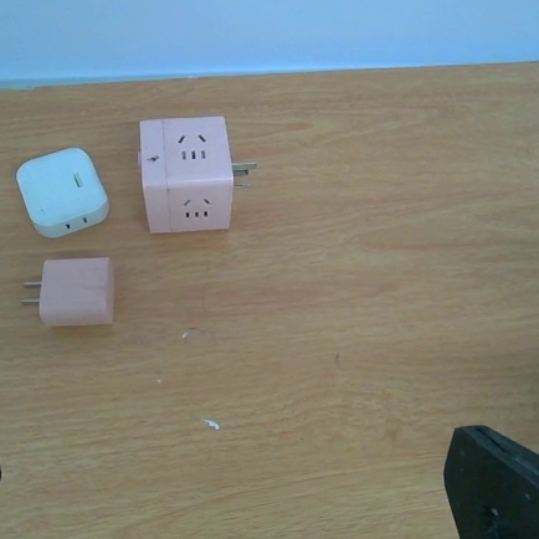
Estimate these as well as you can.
The pink cube adapter at <184, 174> sits, compared with the white adapter at <62, 193>, to the right in the photo.
To reach the small pink charger at <75, 291>, the pink cube adapter at <184, 174> would have to move horizontally in the image, toward the left.
Along the image's vertical axis, the pink cube adapter at <184, 174> is displaced from the small pink charger at <75, 291> in this direction: up.
